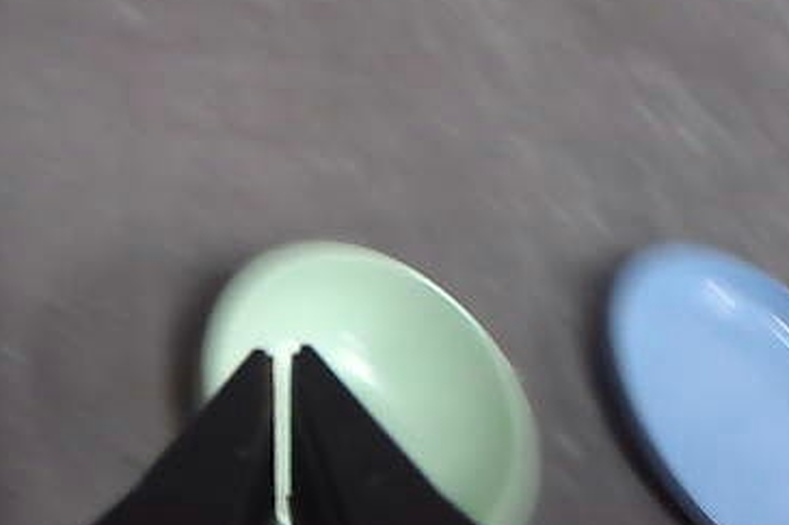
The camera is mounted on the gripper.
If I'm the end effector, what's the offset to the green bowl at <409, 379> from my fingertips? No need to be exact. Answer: 0.05 m to the right, then 0.18 m down, then 0.26 m forward
